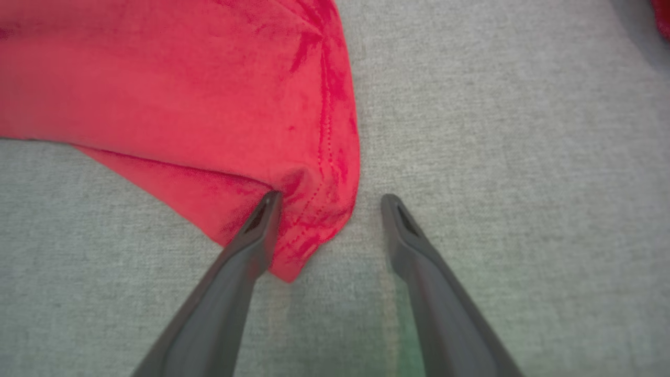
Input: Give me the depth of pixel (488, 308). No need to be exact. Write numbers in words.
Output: eighty-three millimetres
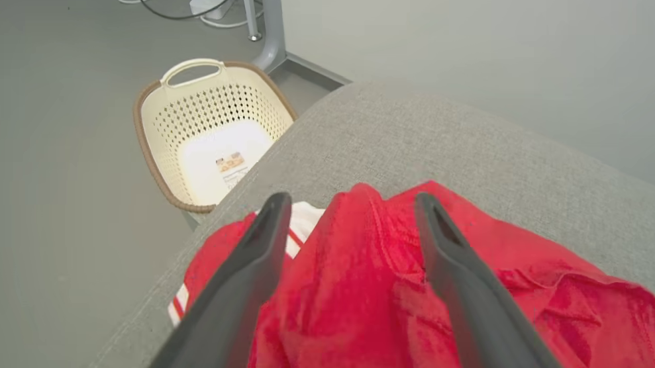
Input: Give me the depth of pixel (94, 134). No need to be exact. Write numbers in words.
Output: eight hundred thirty millimetres
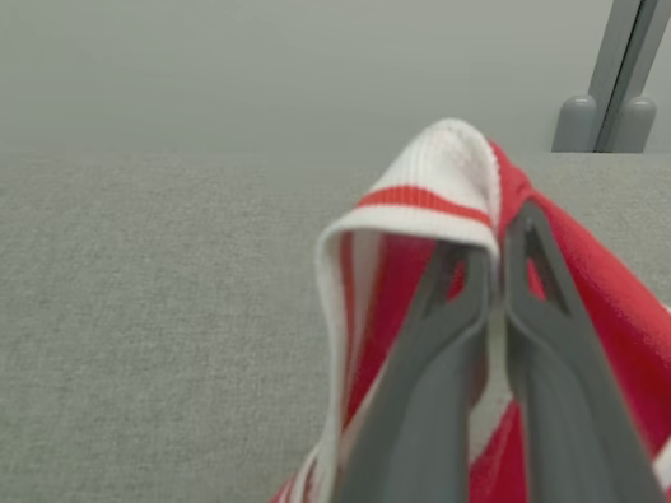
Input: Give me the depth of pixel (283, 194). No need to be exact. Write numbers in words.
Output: three hundred forty-four millimetres
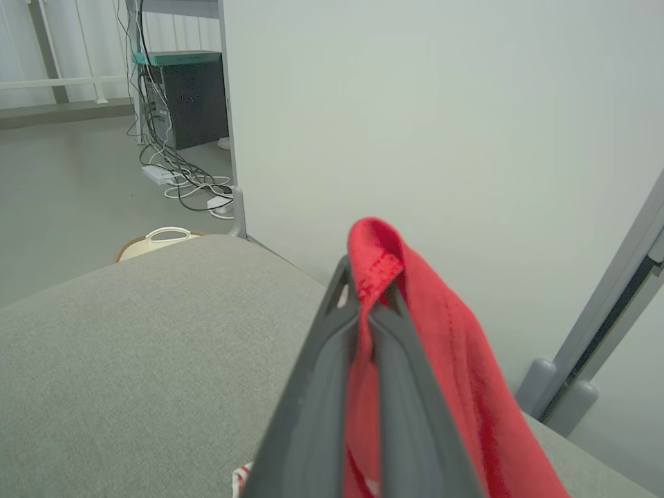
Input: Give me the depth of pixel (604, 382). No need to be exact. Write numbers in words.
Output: five hundred eight millimetres
